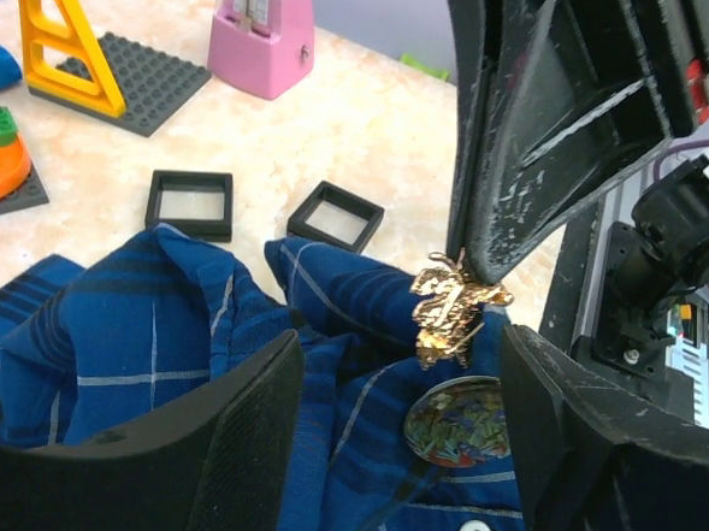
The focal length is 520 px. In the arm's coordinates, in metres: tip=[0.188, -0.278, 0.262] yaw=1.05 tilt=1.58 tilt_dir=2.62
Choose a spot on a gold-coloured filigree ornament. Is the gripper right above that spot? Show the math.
Gold-coloured filigree ornament: pixel (445, 313)
Spot straight below the gripper: (382, 406)
Offset right in the picture ≈ 0.010 m
Offset up in the picture ≈ 0.006 m
Picture right, in the arm's axes = (cos(yaw), sin(yaw)) = (cos(1.05), sin(1.05)) = (0.498, 0.867)
Picture up, in the arm's axes = (-sin(yaw), cos(yaw)) = (-0.867, 0.498)
Move = offset right * picture right + offset up * picture up = 0.010 * (0.498, 0.867) + 0.006 * (-0.867, 0.498) = (0.000, 0.012) m
Target = tip + move = (0.188, -0.278) + (0.000, 0.012) = (0.188, -0.266) m
Distance to move = sqrt(0.000^2 + 0.012^2) = 0.012 m
Lined up (within 0.02 m)? 0.012 < 0.02, so yes
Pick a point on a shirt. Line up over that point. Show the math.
Shirt: pixel (46, 396)
Spot straight below the gripper: (382, 406)
Offset right in the picture ≈ -0.179 m
Offset up in the picture ≈ 0.059 m
Picture right, in the arm's axes = (cos(yaw), sin(yaw)) = (cos(1.05), sin(1.05)) = (0.498, 0.867)
Picture up, in the arm's axes = (-sin(yaw), cos(yaw)) = (-0.867, 0.498)
Move = offset right * picture right + offset up * picture up = -0.179 * (0.498, 0.867) + 0.059 * (-0.867, 0.498) = (-0.140, -0.126) m
Target = tip + move = (0.188, -0.278) + (-0.140, -0.126) = (0.048, -0.404) m
Distance to move = sqrt((-0.140)^2 + (-0.126)^2) = 0.188 m
Lined up to begin with (within 0.02 m)? 0.188 >= 0.02, so no
